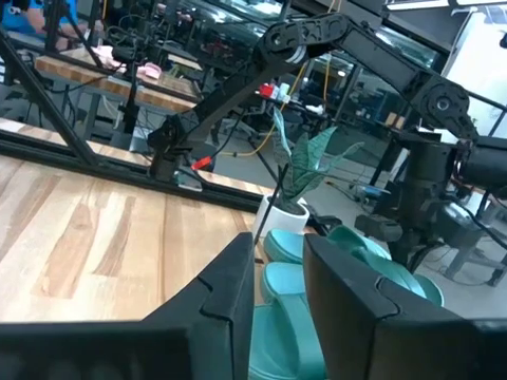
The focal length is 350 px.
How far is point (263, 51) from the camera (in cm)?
54.8
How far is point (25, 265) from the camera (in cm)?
39.8
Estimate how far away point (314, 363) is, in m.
0.290
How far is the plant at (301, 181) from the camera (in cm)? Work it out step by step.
Real size ~ 14.8 cm
Endpoints: (292, 212), (315, 137)
Apparent size = sqrt((315 - 292)**2 + (212 - 137)**2) = 78 px
Depth = focal length * real size / apparent size = 350 * 14.8 / 78 = 66.4 cm
